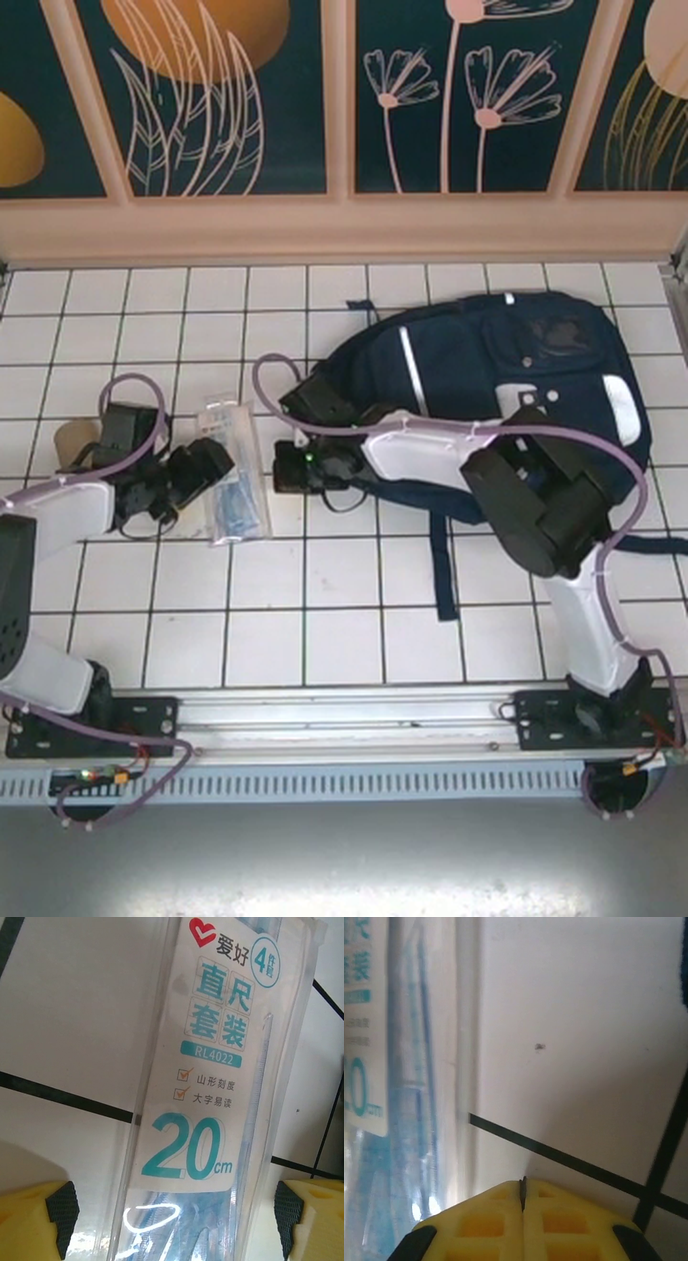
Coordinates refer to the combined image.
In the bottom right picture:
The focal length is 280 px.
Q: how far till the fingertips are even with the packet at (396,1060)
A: 45 millimeters ahead.
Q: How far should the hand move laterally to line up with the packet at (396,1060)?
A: 53 millimeters to the left or so.
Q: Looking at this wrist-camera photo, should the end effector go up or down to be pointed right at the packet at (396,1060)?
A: That's a move up.
